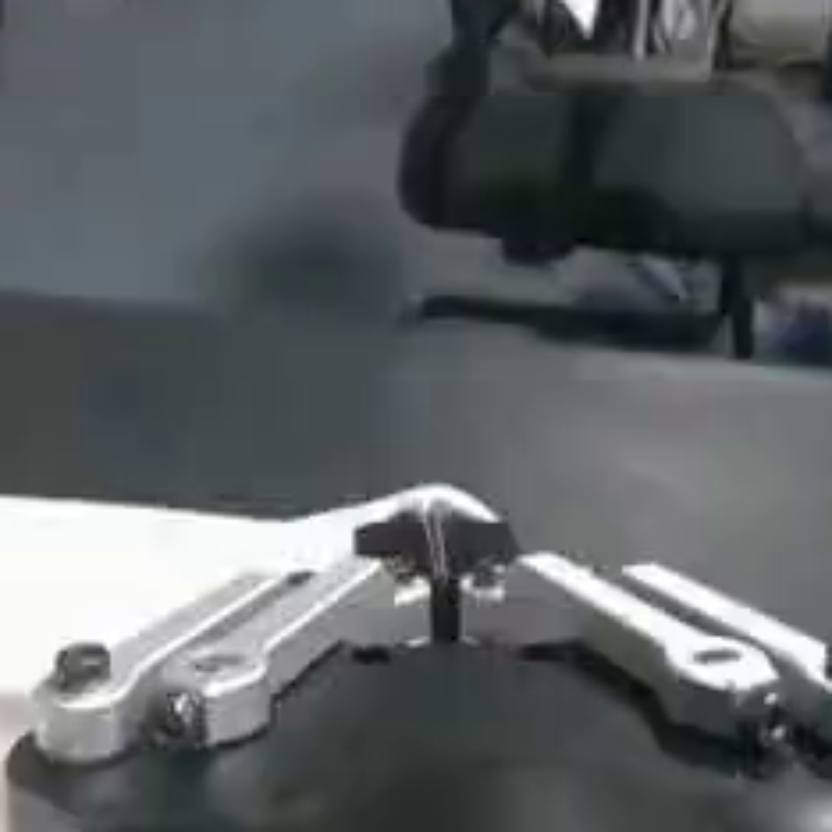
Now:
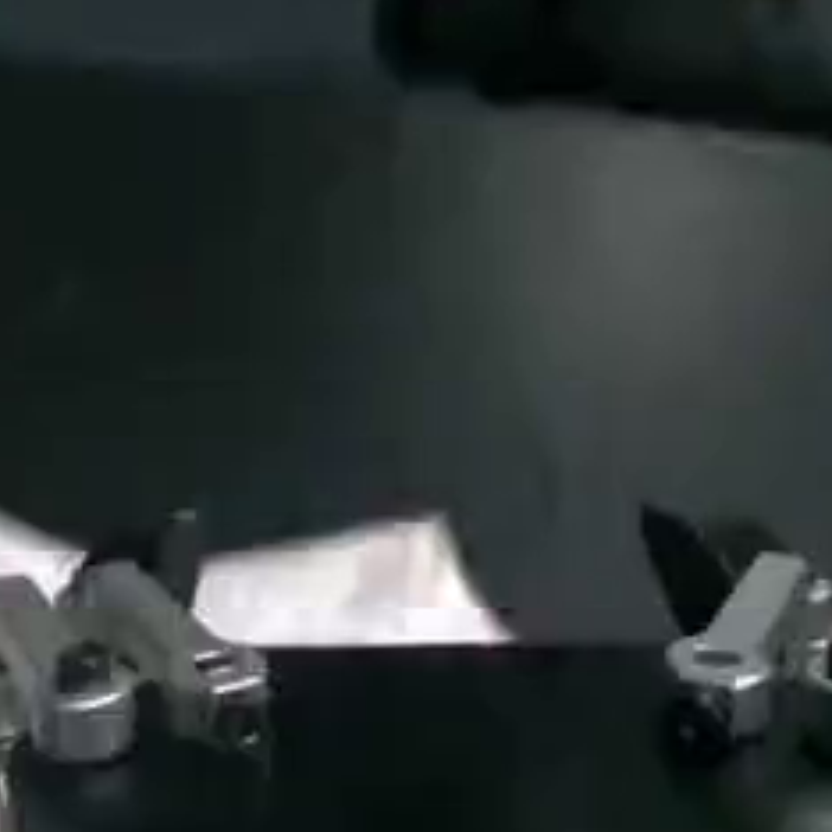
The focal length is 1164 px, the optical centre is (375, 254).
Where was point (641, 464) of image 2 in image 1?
out of view
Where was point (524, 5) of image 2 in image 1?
[555, 154]
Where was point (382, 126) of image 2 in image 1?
[361, 390]
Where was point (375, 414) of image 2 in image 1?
out of view
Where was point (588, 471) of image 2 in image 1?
out of view
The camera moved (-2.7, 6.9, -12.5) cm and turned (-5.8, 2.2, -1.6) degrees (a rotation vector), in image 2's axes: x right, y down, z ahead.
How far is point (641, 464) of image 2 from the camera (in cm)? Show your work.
In image 1: out of view, so can't triangulate
Depth ≈ 37.5 cm
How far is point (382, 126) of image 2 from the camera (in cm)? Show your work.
In image 1: (361, 390)
Lens distortion: small
With the camera's turn undone = (361, 390) rotated by (5.8, -2.2, 1.6) degrees = (314, 271)
Disparity in y = 271 - 126 = 145 px
Pixels from centre = 271 - 254 = 17 px
Depth = (focal length · move down - pixels from centre · move ahead) / disparity = (1164 · 6.9 - 17 · (-12.5)) / 145 = (8031.6 - (-212.5)) / 145 = 8244.1 / 145 = 56.9 cm
